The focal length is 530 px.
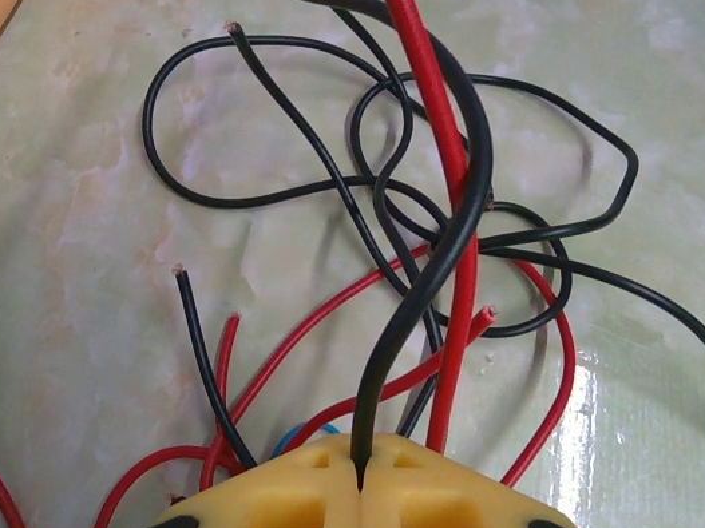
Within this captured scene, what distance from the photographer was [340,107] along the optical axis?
195mm

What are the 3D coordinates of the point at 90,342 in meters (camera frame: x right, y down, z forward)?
(-0.079, 0.024, 0.158)

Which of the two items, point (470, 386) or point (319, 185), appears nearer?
point (470, 386)

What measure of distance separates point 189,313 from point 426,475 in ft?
0.346

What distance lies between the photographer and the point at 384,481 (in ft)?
0.237

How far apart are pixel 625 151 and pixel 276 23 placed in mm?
143

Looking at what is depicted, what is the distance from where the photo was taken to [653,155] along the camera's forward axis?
0.630 ft

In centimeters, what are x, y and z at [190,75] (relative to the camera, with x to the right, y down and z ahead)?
(-6.1, -7.1, 19.8)

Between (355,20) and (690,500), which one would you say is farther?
(355,20)

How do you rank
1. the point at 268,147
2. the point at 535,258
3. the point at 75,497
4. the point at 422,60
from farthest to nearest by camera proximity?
the point at 268,147 > the point at 535,258 > the point at 75,497 > the point at 422,60

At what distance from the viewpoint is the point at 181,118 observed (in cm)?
19.1

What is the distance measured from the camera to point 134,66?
7.86 inches

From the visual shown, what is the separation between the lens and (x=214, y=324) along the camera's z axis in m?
0.161

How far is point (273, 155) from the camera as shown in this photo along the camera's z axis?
0.610 ft

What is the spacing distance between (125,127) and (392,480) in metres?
0.165

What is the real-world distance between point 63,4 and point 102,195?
93 mm

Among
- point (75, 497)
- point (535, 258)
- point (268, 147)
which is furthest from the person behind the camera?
point (268, 147)

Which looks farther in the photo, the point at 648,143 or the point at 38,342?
the point at 648,143

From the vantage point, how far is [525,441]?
5.96 inches

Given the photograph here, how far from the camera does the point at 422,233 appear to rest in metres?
0.174

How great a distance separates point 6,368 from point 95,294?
0.105 feet

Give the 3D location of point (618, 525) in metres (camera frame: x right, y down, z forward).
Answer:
(0.074, 0.073, 0.143)

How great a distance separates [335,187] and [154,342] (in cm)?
7.6
